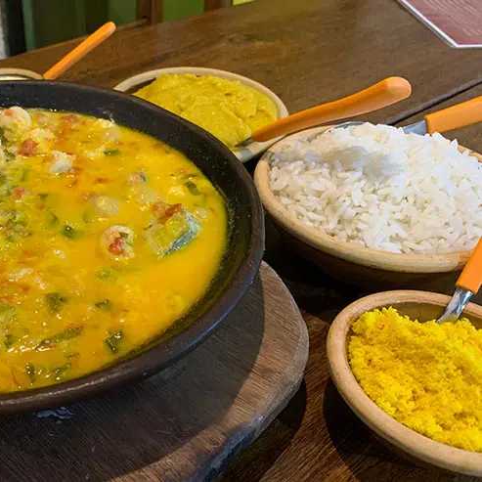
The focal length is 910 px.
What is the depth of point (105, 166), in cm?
63.9
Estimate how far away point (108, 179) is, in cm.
63.0
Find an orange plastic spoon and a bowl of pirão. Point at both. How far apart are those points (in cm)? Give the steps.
Orange plastic spoon: pixel (337, 109), depth ≈ 65.3 cm
Bowl of pirão: pixel (212, 102), depth ≈ 76.0 cm
Gap in the image plane ≈ 8.2 cm
Depth gap = 76.0 - 65.3 = 10.7 cm
Straight-line distance = √(gap in the image plane² + depth gap²) = √(8.2² + 10.7²) = 13.5 cm
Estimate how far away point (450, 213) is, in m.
0.631
